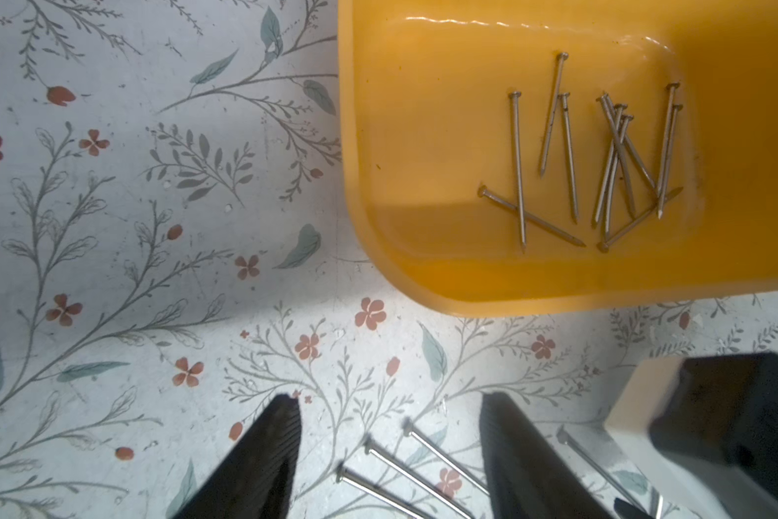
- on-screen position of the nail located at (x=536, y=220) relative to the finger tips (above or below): above
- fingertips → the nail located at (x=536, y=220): 0.14 meters
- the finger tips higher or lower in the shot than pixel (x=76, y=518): higher
